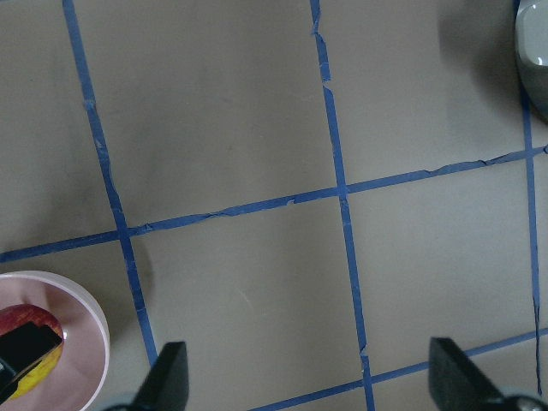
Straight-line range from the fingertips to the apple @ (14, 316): 31.3cm.
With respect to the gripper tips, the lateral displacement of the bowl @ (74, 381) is 21.7cm to the left.
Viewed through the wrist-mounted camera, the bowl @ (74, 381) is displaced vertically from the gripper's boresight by 14.2cm down.
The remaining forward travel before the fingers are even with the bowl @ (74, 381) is 22.9cm.
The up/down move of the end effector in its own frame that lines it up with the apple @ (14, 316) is 5.7cm down.
